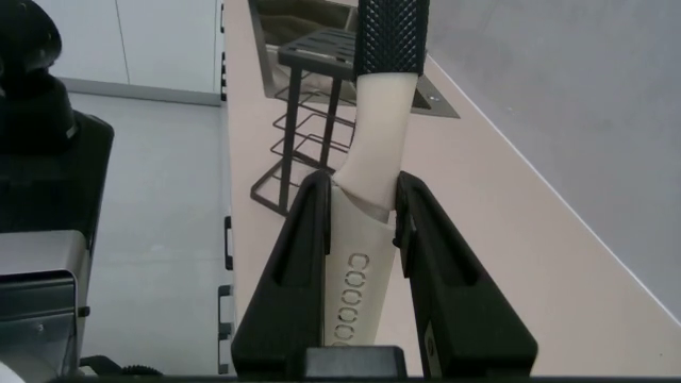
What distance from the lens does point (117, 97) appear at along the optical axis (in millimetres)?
1587

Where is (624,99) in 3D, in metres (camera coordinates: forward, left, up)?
(0.492, -0.413, 0.131)

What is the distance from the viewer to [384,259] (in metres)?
0.121

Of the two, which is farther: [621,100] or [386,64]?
[621,100]

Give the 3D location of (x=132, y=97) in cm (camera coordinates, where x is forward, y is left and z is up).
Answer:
(157.2, 92.5, 42.5)

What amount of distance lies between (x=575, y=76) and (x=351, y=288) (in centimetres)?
62.6

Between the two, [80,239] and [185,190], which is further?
[185,190]

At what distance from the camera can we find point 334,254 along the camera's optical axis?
0.390ft

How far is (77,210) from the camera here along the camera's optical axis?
363 millimetres

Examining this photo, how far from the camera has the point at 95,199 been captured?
387 millimetres

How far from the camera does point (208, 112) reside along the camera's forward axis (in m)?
1.628

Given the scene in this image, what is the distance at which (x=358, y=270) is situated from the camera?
0.121 metres

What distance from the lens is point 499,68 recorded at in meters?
0.733

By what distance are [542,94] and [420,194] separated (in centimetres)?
65.0

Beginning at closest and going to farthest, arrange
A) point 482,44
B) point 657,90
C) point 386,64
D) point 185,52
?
point 386,64 < point 657,90 < point 482,44 < point 185,52

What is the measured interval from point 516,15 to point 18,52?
780mm

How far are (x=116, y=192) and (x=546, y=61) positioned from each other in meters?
1.343

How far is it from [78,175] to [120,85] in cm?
138.0

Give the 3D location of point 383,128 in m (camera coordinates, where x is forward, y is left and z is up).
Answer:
(0.103, -0.014, 0.019)

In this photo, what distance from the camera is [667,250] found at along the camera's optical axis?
1.441ft

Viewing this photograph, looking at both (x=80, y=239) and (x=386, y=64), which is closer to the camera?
(x=386, y=64)

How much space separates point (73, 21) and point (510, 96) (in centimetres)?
155.5

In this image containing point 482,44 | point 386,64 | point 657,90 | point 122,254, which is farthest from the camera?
point 122,254
